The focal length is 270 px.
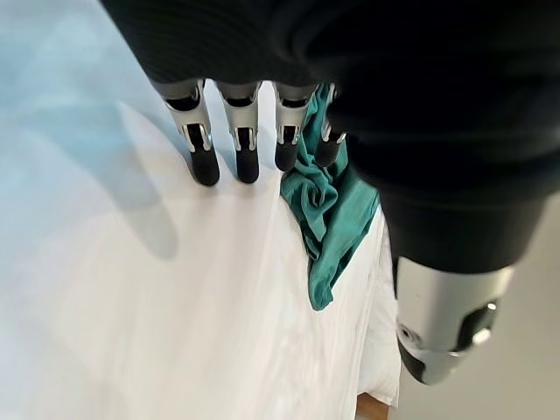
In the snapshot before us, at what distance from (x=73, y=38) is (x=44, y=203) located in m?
0.057

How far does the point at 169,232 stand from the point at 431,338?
0.110 metres

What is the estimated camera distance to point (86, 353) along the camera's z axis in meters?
0.099

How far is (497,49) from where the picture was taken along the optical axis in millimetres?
40

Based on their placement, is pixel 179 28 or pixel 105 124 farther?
pixel 105 124

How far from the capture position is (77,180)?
9.5 cm

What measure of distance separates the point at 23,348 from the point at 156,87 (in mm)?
93

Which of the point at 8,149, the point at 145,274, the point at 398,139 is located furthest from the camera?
the point at 145,274

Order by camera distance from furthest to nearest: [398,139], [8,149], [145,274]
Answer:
[145,274]
[8,149]
[398,139]

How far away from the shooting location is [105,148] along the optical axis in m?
0.102

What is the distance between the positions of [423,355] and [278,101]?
120mm

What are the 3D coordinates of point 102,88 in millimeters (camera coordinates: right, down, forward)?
(-67, -50, 100)

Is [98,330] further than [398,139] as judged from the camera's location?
Yes

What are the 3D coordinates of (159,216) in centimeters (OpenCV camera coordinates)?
(-5.6, -0.4, 12.1)

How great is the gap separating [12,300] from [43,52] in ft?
0.255

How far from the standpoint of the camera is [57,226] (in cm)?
9.1

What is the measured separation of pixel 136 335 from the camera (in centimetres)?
11.5

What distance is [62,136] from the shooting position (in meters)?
0.091

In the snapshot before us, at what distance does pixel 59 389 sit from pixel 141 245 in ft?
0.181

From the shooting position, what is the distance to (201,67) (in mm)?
70

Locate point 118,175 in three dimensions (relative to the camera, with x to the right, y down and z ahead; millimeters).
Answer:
(-64, -19, 106)

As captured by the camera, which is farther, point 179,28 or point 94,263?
point 94,263

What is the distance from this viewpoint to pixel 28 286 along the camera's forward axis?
0.280ft
